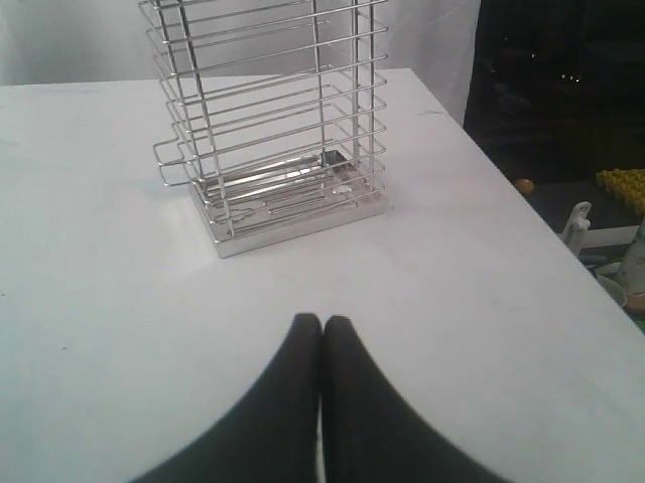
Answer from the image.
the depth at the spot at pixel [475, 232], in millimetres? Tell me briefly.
The distance from the camera to the spot at pixel [475, 232] is 410 millimetres.

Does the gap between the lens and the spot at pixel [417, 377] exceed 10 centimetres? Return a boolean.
true

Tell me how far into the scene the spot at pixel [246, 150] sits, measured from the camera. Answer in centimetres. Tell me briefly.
From the viewpoint of this photo, the spot at pixel [246, 150] is 53.9 centimetres away.

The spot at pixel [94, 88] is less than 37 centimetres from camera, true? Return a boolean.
false

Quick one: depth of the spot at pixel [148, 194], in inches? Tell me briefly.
Measured from the camera, the spot at pixel [148, 194] is 18.6 inches away.

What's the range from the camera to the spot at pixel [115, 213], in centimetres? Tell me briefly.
Seen from the camera, the spot at pixel [115, 213] lies at a depth of 44.8 centimetres.

